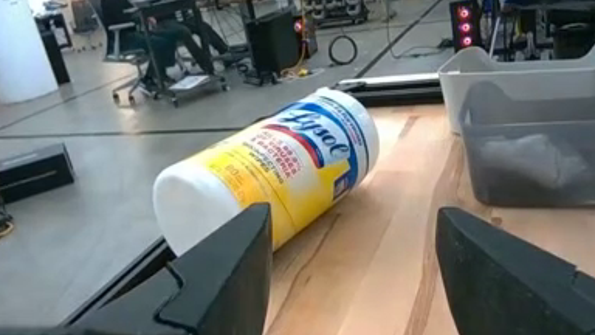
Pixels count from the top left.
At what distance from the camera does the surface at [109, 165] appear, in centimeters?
It's about 327.1 centimeters away.

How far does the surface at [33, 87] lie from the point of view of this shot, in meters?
About 4.834 meters from the camera.

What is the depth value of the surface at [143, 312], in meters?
Roughly 0.064 meters from the viewpoint.

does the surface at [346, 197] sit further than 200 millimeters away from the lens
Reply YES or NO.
YES

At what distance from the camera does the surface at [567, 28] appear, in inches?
I'd estimate 25.2 inches.

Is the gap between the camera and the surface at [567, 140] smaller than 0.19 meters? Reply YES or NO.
NO

